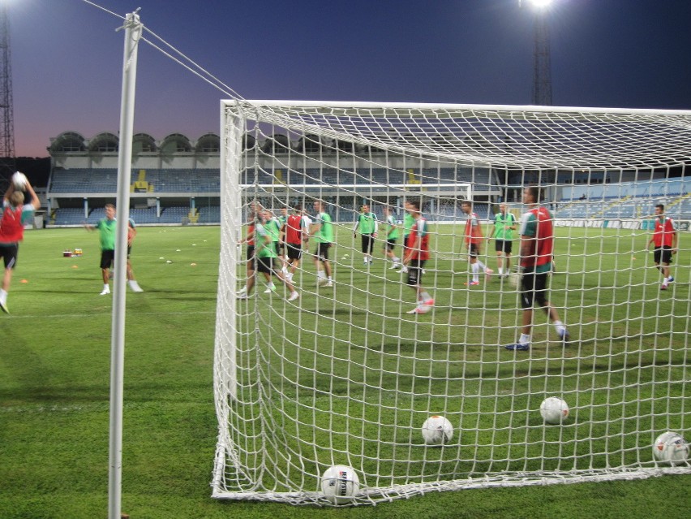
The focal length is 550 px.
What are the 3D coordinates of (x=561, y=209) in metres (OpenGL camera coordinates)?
(2.22, 0.51, -5.60)

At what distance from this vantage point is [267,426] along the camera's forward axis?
3.87 metres

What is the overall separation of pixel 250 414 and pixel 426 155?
2727 mm

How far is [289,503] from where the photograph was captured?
316 cm

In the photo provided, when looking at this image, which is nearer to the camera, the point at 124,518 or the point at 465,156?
the point at 124,518

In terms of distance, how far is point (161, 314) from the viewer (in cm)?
855

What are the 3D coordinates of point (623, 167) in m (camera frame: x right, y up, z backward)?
(2.14, 0.71, -4.21)

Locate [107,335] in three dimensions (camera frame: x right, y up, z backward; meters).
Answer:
(-3.13, -0.99, -7.20)

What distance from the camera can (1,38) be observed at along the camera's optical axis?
143ft

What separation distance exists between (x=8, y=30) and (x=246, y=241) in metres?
50.8

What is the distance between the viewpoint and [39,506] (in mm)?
3070

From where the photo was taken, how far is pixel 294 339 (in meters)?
6.91

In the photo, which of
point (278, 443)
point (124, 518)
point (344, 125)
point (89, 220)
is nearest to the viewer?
point (124, 518)

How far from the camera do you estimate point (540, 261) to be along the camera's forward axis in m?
5.99

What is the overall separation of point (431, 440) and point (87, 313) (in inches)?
267

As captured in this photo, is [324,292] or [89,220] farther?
[89,220]

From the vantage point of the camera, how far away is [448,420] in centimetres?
407

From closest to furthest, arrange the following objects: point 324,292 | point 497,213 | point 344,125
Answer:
point 344,125
point 497,213
point 324,292

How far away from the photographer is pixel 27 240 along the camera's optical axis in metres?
28.4

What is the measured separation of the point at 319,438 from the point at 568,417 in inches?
79.1

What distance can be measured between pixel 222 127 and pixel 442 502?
3.14m

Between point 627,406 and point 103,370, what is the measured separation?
494 centimetres
